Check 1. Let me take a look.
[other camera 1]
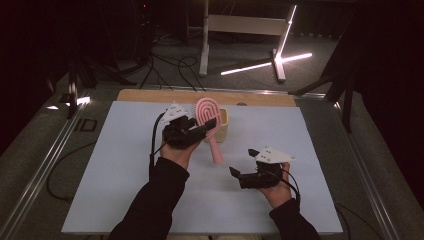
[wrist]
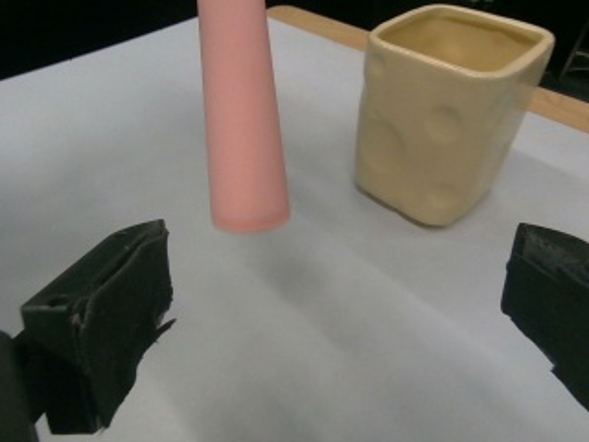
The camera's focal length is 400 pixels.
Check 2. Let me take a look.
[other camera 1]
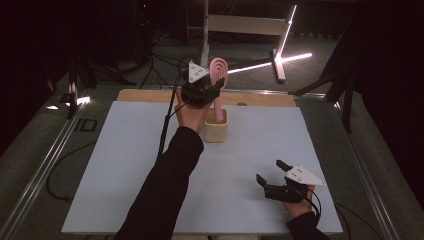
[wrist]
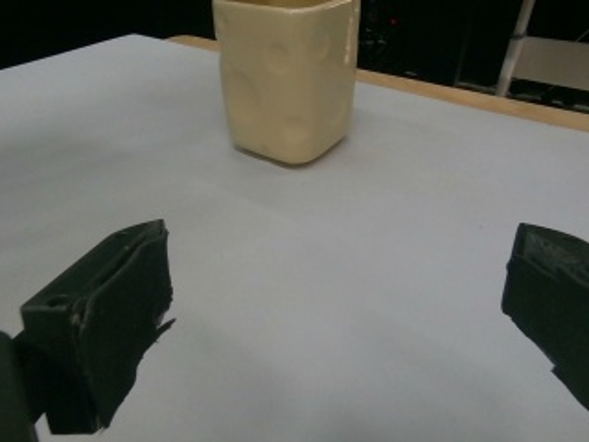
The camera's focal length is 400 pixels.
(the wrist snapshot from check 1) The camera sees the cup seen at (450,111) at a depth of 0.20 m.
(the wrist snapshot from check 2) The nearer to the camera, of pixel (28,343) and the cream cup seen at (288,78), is pixel (28,343).
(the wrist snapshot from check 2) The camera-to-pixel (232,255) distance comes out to 0.23 m.
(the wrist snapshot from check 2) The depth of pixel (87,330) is 0.06 m.
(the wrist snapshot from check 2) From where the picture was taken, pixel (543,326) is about 0.08 m away.
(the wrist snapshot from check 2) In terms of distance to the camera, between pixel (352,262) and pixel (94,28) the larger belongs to pixel (94,28).
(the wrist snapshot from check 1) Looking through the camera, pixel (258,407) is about 0.19 m away.
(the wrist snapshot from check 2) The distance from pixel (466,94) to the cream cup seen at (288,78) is 0.30 m.
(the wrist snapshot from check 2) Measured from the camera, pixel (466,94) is 0.47 m away.
